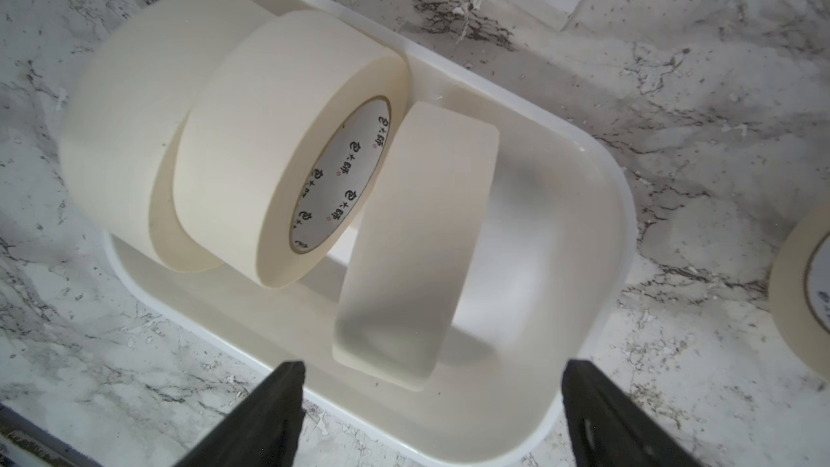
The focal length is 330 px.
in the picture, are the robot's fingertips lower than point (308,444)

no

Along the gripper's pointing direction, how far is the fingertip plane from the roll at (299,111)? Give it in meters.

0.044 meters

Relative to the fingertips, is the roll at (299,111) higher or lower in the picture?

higher

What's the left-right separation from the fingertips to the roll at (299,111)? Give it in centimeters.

left: 4.6 centimeters

